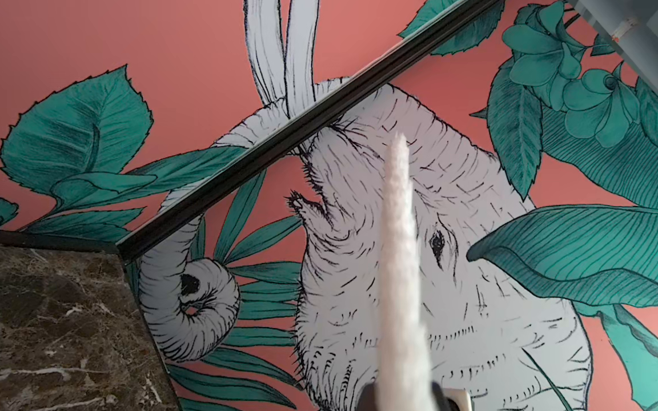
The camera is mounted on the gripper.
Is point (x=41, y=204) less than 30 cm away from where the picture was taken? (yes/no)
No
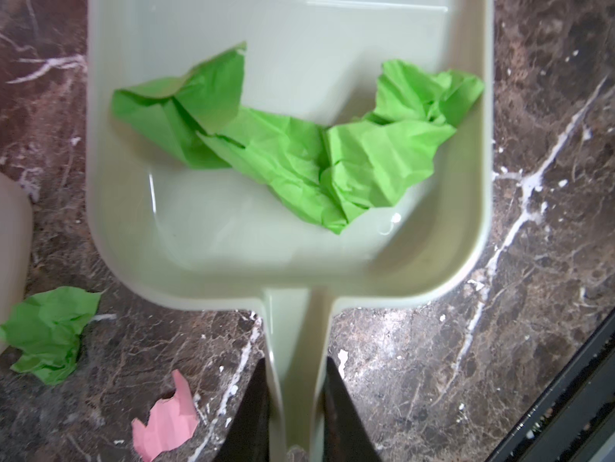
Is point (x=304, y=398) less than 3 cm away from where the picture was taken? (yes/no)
No
